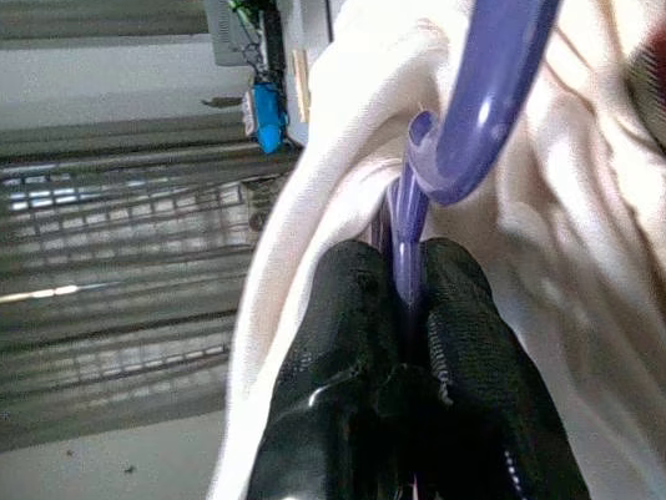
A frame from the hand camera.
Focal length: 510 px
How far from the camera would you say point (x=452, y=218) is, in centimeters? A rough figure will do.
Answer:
10 cm
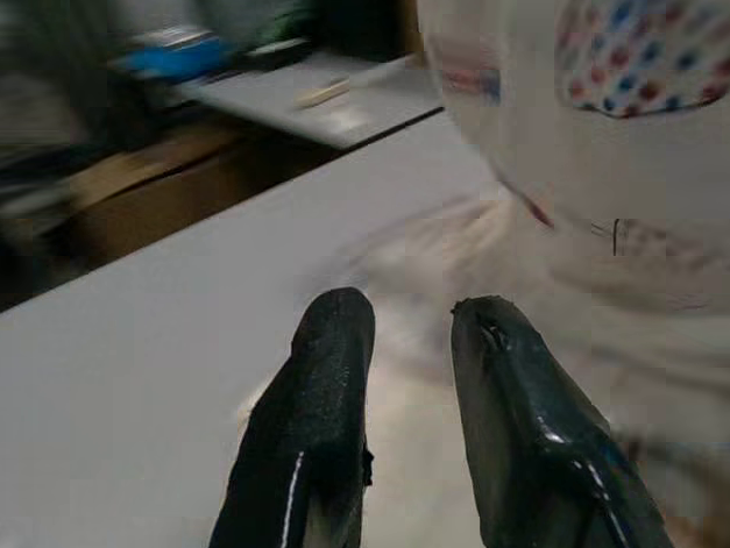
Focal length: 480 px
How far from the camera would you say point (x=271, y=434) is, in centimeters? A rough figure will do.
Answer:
6 cm
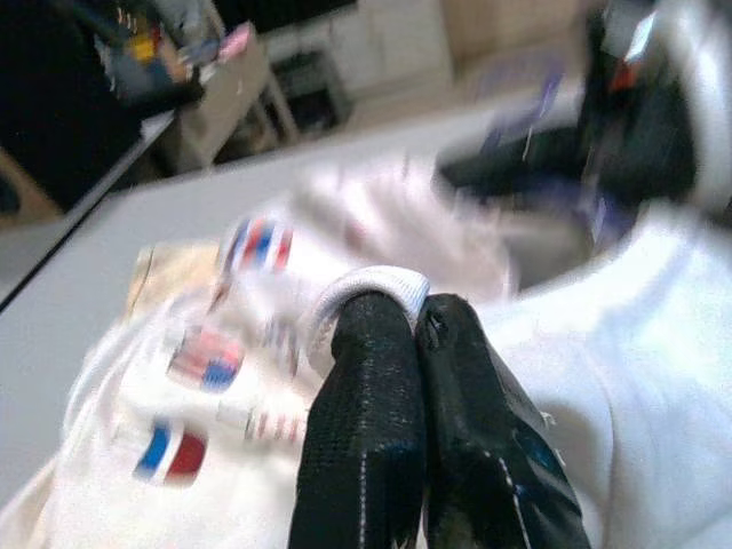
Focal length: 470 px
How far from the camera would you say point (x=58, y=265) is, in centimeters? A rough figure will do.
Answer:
64 cm
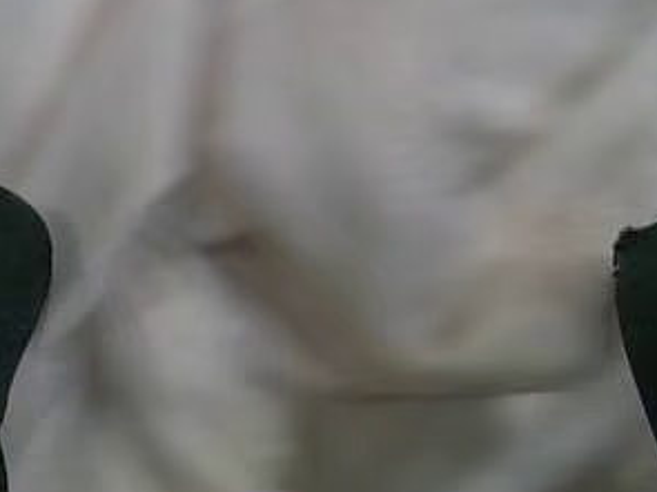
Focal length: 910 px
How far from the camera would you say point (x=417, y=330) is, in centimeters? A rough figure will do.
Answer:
11 cm
